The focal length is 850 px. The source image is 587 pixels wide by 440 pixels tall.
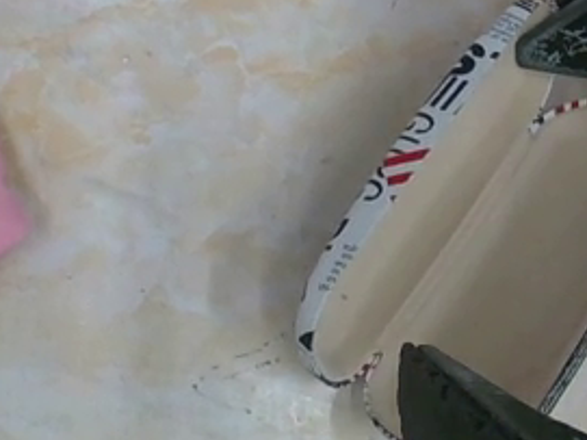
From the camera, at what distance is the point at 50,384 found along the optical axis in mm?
274

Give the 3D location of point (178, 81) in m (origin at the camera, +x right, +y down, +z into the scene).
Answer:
(-0.042, -0.050, 0.309)

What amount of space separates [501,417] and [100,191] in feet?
0.68

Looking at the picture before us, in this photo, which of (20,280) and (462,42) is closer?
(20,280)

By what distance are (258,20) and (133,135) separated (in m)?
0.07

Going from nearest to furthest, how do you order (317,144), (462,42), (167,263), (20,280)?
(20,280)
(167,263)
(317,144)
(462,42)

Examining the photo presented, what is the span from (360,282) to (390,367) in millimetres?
46

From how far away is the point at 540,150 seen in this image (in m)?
0.35

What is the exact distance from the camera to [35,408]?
271 mm

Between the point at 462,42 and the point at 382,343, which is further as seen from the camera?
the point at 462,42

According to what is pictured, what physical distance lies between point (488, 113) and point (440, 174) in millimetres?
33

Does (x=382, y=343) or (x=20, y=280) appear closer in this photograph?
(x=20, y=280)

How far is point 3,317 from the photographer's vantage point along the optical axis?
0.27m

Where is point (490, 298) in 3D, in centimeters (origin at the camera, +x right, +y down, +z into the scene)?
(7.1, 2.9, 32.0)

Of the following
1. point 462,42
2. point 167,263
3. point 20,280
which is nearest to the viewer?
point 20,280

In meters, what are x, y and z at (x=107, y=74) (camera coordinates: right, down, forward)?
(-0.067, -0.052, 0.300)

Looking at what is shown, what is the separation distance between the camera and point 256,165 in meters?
0.32

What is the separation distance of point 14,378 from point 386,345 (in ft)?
0.44

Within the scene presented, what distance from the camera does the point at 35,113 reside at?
0.944 ft

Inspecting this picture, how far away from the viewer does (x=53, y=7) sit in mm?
297

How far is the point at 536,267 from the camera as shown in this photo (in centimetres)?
31.7

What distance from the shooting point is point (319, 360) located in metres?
0.28
